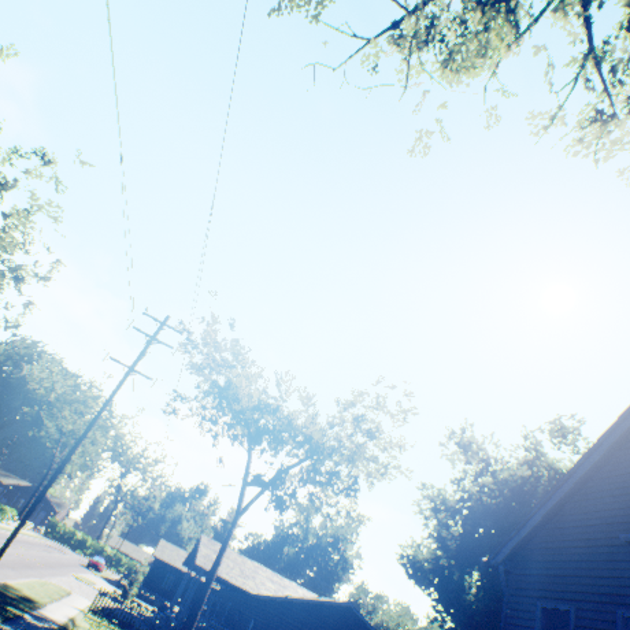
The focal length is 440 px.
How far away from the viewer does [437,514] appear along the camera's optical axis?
4122 centimetres

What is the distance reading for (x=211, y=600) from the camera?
4703 centimetres

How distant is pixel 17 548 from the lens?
104ft

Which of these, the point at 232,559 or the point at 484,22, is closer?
the point at 484,22

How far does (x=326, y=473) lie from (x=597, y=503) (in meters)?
15.1

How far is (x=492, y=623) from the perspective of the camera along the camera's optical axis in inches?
1412

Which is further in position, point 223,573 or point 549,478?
point 549,478

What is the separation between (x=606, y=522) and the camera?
403 inches

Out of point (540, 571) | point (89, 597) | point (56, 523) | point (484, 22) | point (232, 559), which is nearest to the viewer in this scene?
point (484, 22)

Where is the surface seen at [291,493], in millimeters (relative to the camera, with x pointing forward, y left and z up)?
(24515, 1534, -10285)

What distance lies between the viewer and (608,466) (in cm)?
1098

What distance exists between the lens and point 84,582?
32454 mm

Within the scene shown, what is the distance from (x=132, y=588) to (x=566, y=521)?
124 ft

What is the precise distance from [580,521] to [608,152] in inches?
351

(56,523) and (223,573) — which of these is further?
(56,523)

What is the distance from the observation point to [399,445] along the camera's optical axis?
3086 cm

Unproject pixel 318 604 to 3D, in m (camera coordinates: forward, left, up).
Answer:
(28.99, -0.05, -19.78)

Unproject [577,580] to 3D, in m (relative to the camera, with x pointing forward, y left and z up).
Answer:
(10.05, -5.72, -5.91)

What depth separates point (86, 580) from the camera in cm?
3488

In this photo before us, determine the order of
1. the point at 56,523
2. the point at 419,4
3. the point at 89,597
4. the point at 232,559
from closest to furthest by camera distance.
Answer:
the point at 419,4 → the point at 89,597 → the point at 232,559 → the point at 56,523

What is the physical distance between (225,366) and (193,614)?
44.1 ft

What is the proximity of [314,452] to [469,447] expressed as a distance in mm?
22298

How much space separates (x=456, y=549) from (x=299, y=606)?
16062 mm
